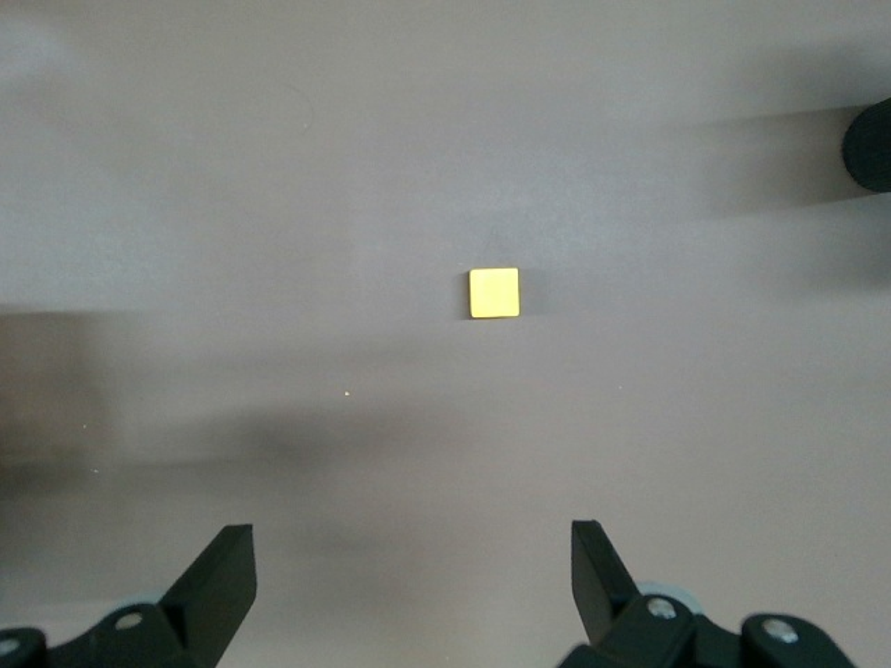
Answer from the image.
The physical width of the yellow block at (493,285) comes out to 5.1 cm.
